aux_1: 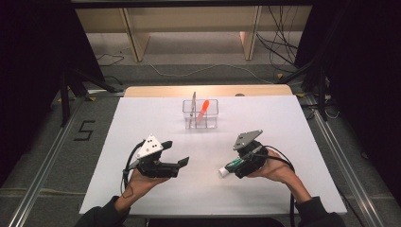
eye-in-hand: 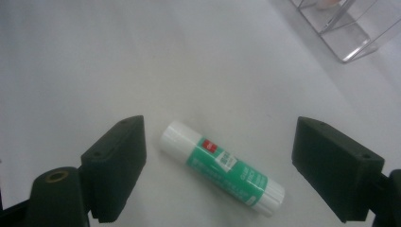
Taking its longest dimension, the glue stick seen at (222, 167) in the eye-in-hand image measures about 10 centimeters.
